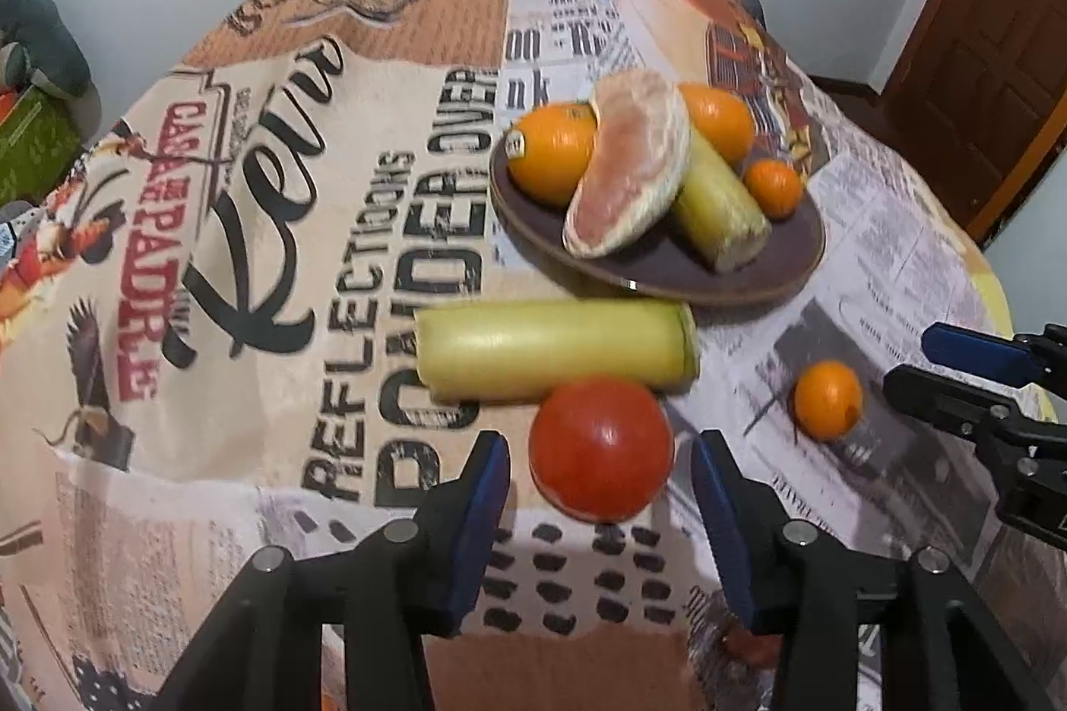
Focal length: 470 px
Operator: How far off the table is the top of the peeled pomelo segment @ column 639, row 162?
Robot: 0.069 m
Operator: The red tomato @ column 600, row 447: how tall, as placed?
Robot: 0.037 m
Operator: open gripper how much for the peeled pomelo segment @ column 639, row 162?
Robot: 0.043 m
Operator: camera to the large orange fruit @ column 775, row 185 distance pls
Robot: 0.249 m
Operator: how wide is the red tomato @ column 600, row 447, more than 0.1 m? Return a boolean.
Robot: false
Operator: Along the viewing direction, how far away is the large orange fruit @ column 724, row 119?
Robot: 0.252 m
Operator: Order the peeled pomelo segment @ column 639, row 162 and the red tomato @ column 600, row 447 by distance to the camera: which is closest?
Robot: the red tomato
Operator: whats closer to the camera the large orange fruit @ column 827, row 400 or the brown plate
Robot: the large orange fruit
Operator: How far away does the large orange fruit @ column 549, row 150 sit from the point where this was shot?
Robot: 0.210 m
